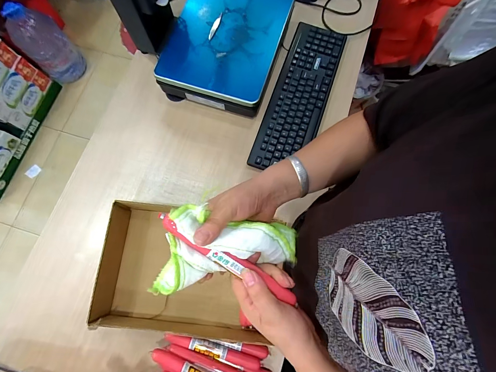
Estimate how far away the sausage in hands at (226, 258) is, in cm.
29.9
